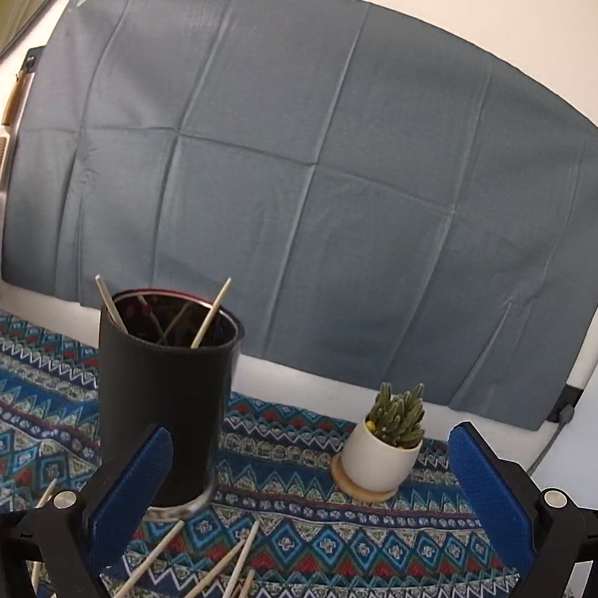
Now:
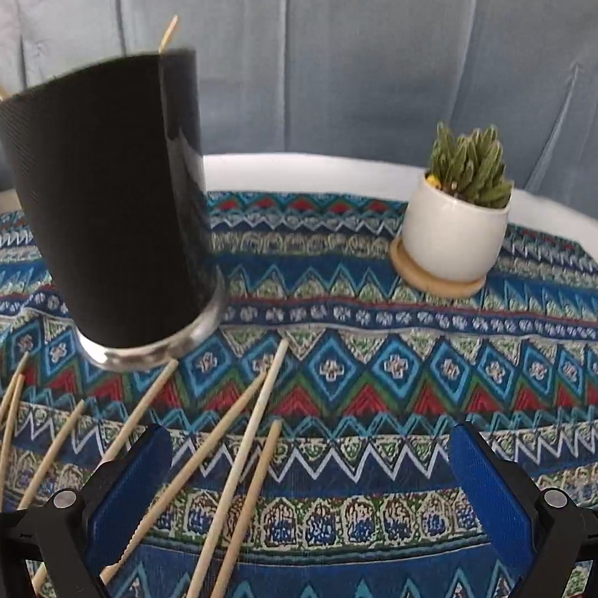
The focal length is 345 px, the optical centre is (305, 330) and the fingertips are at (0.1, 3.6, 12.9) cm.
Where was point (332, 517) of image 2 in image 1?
out of view
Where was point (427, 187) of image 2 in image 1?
[365, 429]
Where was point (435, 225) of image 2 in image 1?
[365, 456]
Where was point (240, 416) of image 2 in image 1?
[227, 564]
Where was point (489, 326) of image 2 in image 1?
[395, 521]
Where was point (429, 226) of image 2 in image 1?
[361, 456]
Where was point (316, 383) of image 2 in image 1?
[276, 551]
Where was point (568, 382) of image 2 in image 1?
[451, 557]
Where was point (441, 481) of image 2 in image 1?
out of view
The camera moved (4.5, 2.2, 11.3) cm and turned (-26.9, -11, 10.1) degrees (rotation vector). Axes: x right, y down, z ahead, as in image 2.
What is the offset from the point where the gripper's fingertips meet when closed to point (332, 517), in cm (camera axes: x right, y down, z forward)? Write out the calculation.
Same point in image 1: out of view, so can't triangulate
Estimated depth ≈ 13.9 cm
Right of the camera ≈ 1.2 cm
Down from the camera ≈ 8.4 cm
From the fingertips = (right, down, depth) − fingertips = (1.2, 8.4, 13.9) − (0.1, 3.6, 12.9) = (1.1, 4.8, 1.0) cm
Between the fingers? no
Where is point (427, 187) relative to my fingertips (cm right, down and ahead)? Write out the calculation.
Same point in image 1: (365, 429)
Lens distortion: too large to triangulate
Estimated depth ≈ 20.6 cm
Right of the camera ≈ 8.2 cm
Down from the camera ≈ -9.6 cm
From the fingertips = (right, down, depth) − fingertips = (8.2, -9.6, 20.6) − (0.1, 3.6, 12.9) = (8.1, -13.2, 7.7) cm
Between the fingers? no
